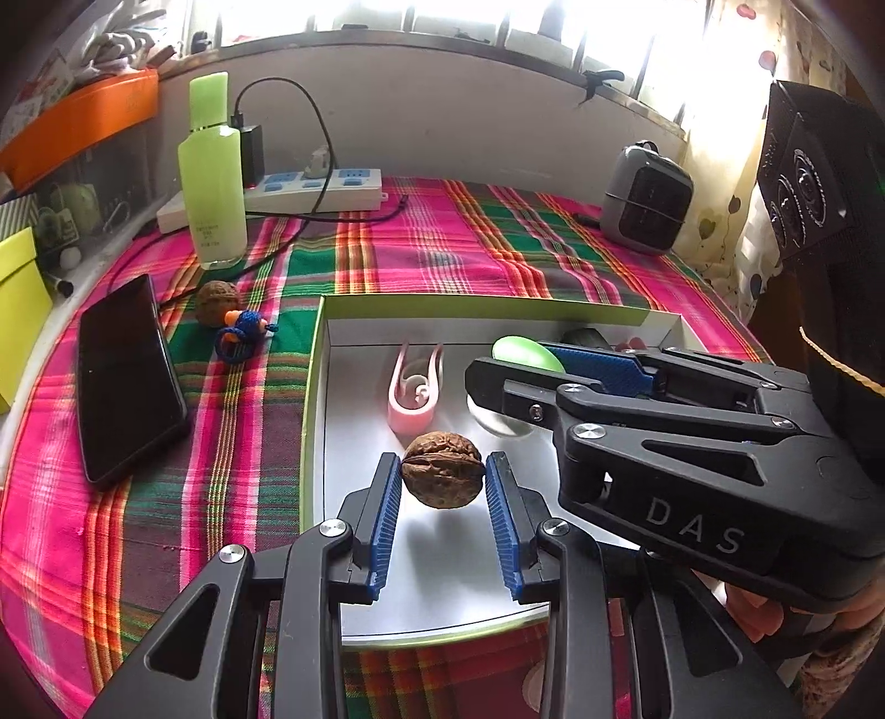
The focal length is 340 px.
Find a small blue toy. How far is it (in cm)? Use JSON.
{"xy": [235, 340], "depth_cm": 16.5}
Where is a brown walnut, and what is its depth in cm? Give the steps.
Location: (443, 468)
Opposite edges: (443, 432), (443, 508)
Span in the image = 508 - 432 = 76 px
Actual span ≈ 2.7 cm
Distance = focal length · actual span / span in the image = 340 · 2.7 / 76 = 12.1 cm
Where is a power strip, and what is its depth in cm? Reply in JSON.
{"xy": [287, 193], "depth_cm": 27.0}
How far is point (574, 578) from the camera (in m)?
0.059
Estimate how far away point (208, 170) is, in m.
0.160
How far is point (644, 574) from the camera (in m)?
0.057
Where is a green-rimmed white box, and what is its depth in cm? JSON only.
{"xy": [443, 593], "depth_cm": 10.9}
